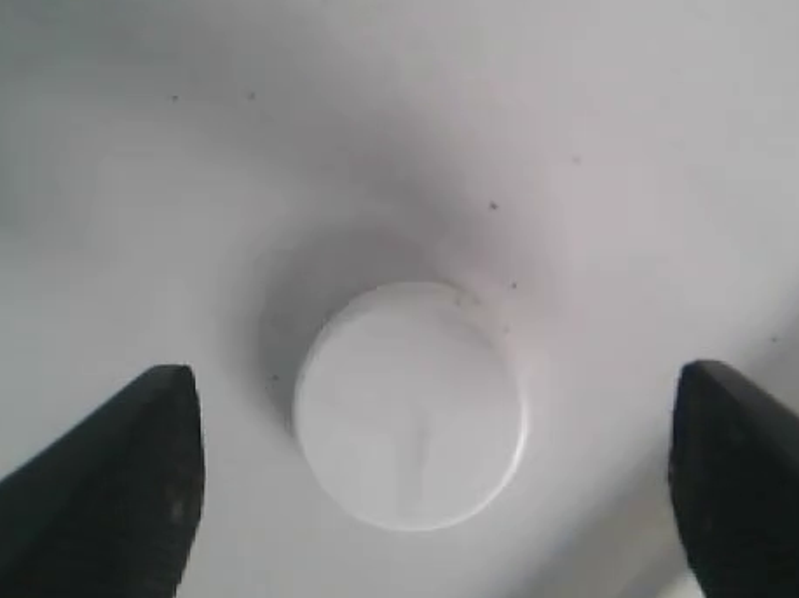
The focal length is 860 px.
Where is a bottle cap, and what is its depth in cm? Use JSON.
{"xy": [412, 403], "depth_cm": 15.5}
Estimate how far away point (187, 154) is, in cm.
15.5
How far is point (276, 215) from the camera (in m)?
0.15
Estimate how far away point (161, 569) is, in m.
0.10
